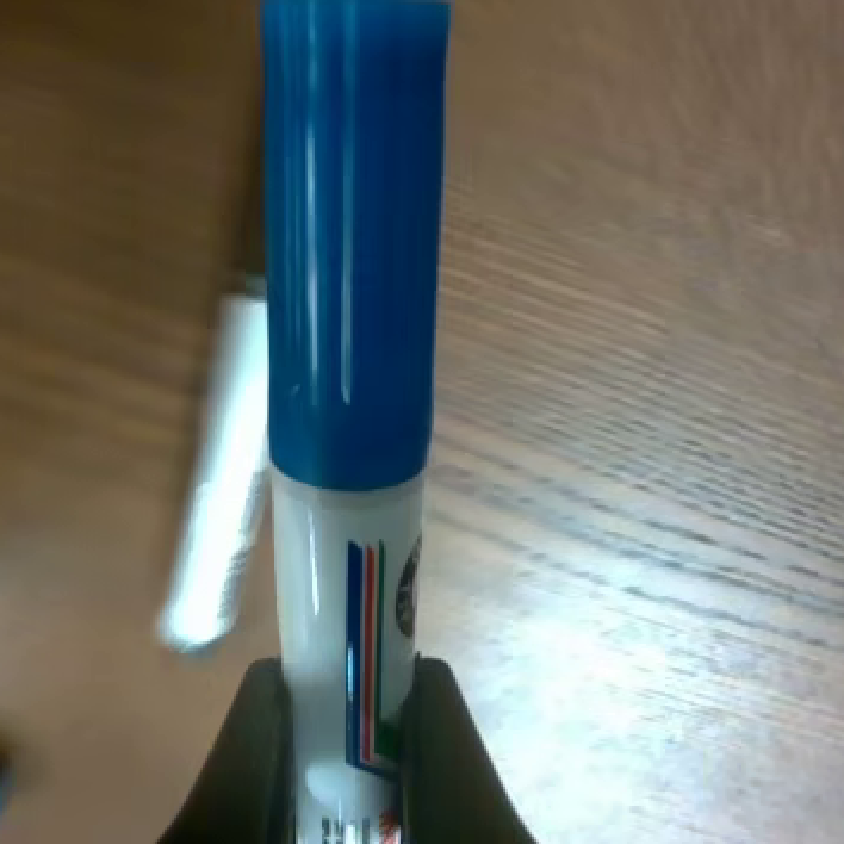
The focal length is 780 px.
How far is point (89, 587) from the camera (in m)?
0.22
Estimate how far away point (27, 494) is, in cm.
20.8
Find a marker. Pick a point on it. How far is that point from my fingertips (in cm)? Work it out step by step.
Where the fingertips would meet: at (351, 696), depth: about 9.5 cm
Marker: at (351, 46), depth: about 5.4 cm
Ahead = object depth - fingertip depth = 5.4 - 9.5 = -4.1 cm
Right of the fingertips: about 0.0 cm
Down from the fingertips: about -6.0 cm
Straight-line distance = sqrt(ahead^2 + right^2 + down^2) = sqrt((-4.1)^2 + 0.0^2 + (-6.0)^2) = 7.3 cm
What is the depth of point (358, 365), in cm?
6.3
